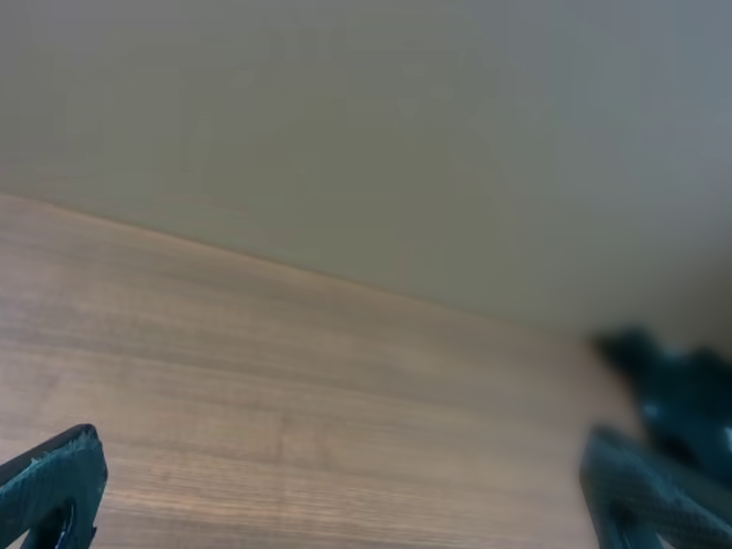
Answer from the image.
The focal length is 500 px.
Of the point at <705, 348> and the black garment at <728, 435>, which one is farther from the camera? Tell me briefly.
The more distant is the point at <705, 348>.
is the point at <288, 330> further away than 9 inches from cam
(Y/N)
Y.
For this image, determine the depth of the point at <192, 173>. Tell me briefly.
Roughly 22.1 inches from the viewpoint.
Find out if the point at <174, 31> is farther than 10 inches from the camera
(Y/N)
Y.
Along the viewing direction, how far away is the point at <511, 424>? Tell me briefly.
The camera is 19.9 inches from the point at <511, 424>.
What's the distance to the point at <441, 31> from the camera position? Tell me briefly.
20.8 inches or so.
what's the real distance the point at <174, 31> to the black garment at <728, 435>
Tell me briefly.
That's roughly 29.5 inches.
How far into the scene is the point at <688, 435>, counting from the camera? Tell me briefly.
The camera is 22.0 inches from the point at <688, 435>.
